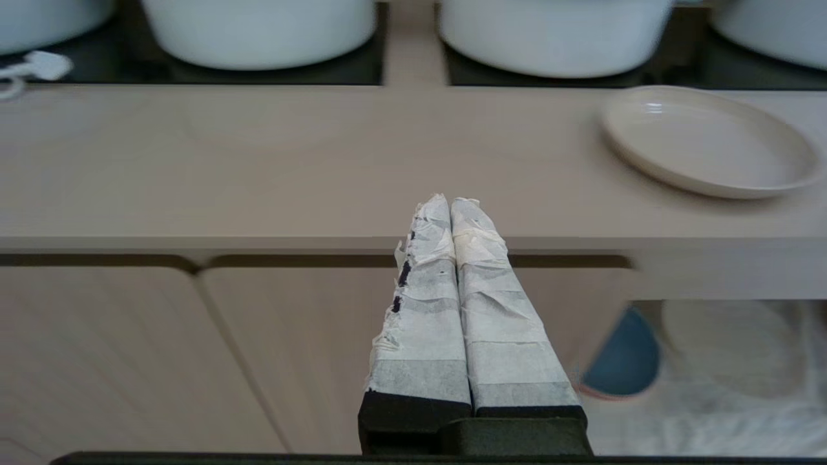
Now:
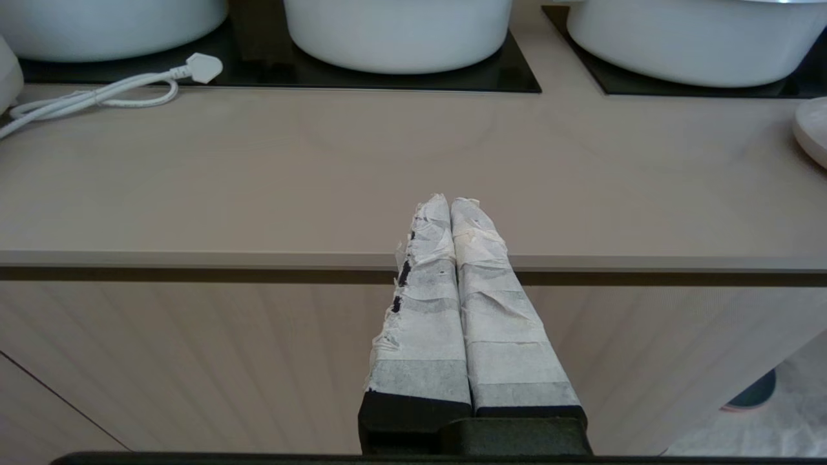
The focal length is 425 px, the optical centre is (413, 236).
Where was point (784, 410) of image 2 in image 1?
[668, 399]
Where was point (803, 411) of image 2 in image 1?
[686, 400]
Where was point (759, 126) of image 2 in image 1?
[589, 116]
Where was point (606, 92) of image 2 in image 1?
[452, 83]
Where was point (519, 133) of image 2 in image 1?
[343, 124]
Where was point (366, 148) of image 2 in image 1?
[185, 140]
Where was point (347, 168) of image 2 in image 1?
[158, 159]
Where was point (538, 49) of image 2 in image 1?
[409, 44]
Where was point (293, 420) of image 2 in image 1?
[155, 404]
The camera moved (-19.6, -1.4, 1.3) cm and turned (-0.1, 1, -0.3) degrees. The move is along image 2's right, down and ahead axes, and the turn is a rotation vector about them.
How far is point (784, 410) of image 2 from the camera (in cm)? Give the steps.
Same point in image 1: (668, 399)
Lens distortion: small
With the camera's turn undone = (668, 399) rotated by (0.1, -1, 0.3) degrees = (657, 398)
Parallax in x = 657 - 784 = -127 px
Pixels from centre = 657 - 413 = 244 px
Depth = (focal length * move right - pixels from centre * move ahead) / parallax = (425 * (-19.6) - 244 * 1.3) / (-127) = (-8330 - 317.2) / (-127) = -8647.2 / (-127) = 68.1 cm
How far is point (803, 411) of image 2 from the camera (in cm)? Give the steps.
Same point in image 1: (686, 400)
Lens distortion: small
With the camera's turn undone = (686, 400) rotated by (0.1, -1, 0.3) degrees = (675, 399)
Parallax in x = 675 - 803 = -128 px
Pixels from centre = 675 - 413 = 262 px
Depth = (focal length * move right - pixels from centre * move ahead) / parallax = (425 * (-19.6) - 262 * 1.3) / (-128) = (-8330 - 340.6) / (-128) = -8670.6 / (-128) = 67.7 cm
